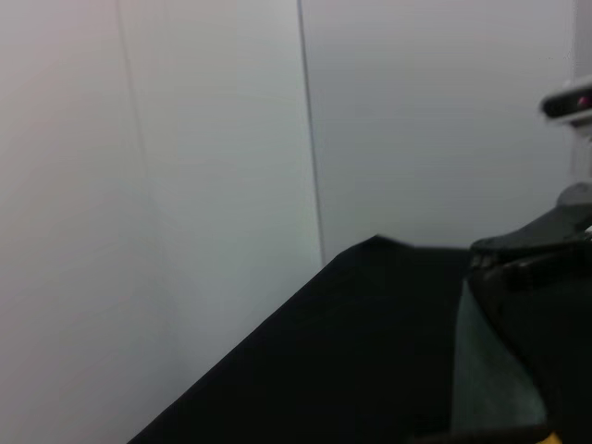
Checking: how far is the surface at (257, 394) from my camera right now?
Roughly 55.9 centimetres
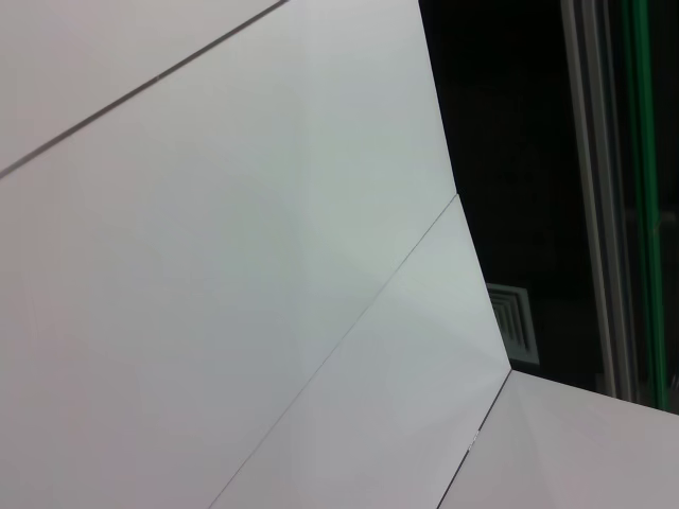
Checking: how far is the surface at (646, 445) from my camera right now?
Roughly 101.5 centimetres
